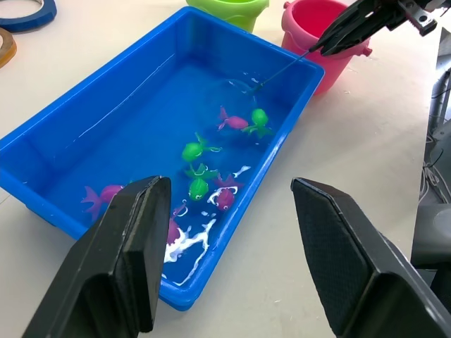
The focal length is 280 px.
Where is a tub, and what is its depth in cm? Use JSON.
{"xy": [106, 127], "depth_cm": 28.6}
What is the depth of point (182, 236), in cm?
24.3
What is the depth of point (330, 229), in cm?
7.0
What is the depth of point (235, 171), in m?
0.29
